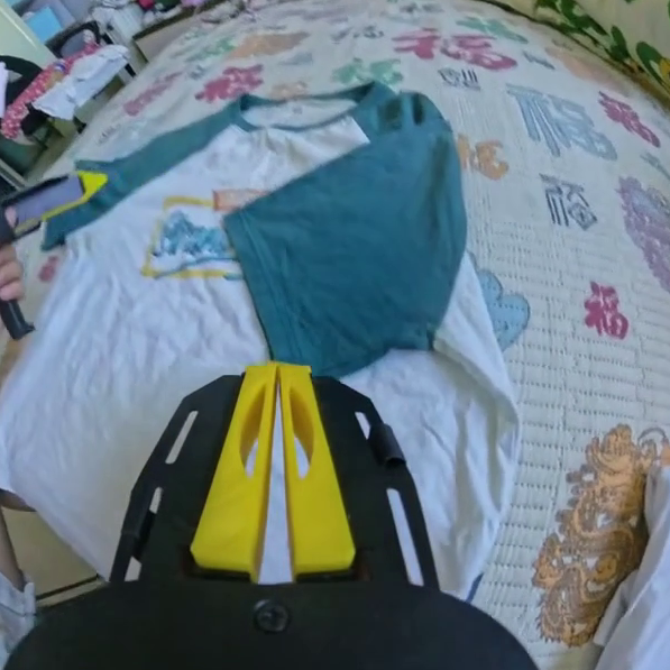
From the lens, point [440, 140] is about 32.0 cm away.
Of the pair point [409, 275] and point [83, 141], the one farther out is point [83, 141].
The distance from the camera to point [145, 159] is 43.6 cm.
